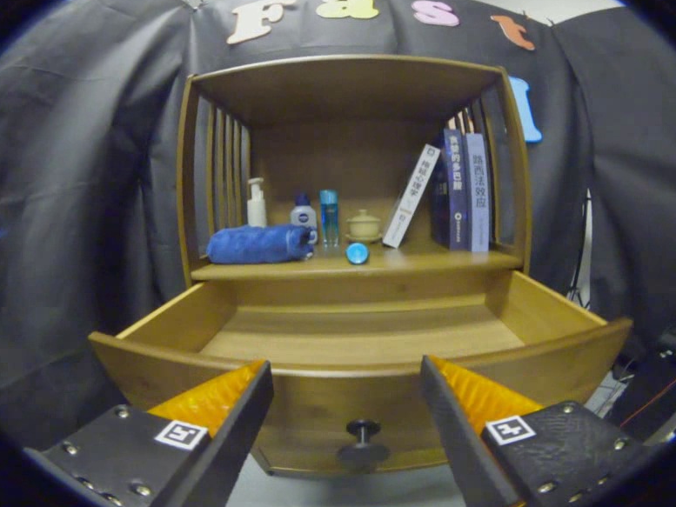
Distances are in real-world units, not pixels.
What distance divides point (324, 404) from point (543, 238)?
94.1 cm

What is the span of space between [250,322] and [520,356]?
0.436 m

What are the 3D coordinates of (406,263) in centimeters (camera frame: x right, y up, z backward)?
(10.5, -1.7, -42.9)

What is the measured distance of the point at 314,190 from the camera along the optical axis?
72.5 centimetres

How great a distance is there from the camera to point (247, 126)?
2.142ft

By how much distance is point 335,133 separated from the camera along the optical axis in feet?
2.283

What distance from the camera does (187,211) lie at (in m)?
0.396

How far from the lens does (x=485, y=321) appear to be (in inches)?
16.82

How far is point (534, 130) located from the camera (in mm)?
705

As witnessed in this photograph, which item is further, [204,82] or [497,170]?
[497,170]

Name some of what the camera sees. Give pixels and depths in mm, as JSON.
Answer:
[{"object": "countertop", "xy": [411, 262], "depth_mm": 427}, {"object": "small blue cylinder", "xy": [357, 254], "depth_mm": 417}, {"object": "small white-and-blue bottle", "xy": [304, 214], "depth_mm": 665}, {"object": "white pump bottle", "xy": [256, 203], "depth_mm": 631}, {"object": "rolled blue towel", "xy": [259, 244], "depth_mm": 448}, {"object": "wooden drawer", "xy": [359, 340], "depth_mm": 411}]

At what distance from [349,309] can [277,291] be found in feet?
0.453

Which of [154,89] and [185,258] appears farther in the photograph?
[154,89]

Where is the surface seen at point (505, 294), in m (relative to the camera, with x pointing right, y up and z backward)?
(0.278, -0.078, -0.413)

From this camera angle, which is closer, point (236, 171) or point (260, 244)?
point (260, 244)

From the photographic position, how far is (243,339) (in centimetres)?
41.9

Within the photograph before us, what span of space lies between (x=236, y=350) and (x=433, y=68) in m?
0.608

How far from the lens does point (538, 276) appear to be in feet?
2.676
